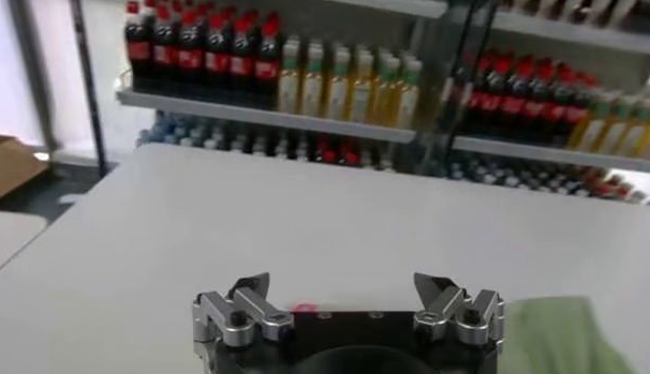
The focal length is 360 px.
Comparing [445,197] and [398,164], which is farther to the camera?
[398,164]

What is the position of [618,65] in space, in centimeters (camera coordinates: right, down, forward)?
(114.5, -47.2, 138.9)

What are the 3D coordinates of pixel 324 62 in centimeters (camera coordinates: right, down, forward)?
(-0.2, -36.6, 104.9)

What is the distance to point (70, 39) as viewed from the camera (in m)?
1.54

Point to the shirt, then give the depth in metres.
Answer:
(563, 342), 0.365 metres

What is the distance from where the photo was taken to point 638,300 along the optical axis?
1.456ft

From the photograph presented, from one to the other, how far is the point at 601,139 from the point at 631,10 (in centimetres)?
37.7

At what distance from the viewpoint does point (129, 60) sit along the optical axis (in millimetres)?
982

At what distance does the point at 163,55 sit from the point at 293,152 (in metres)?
0.47

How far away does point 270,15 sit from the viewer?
112.1cm

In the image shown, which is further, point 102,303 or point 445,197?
point 445,197

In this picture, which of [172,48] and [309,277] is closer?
[309,277]

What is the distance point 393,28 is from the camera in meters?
1.26

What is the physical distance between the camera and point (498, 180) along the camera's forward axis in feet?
4.08

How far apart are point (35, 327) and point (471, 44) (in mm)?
996

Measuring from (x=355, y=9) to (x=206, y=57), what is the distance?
1.791 feet

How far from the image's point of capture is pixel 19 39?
149.2 centimetres

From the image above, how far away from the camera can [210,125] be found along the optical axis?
4.071 ft
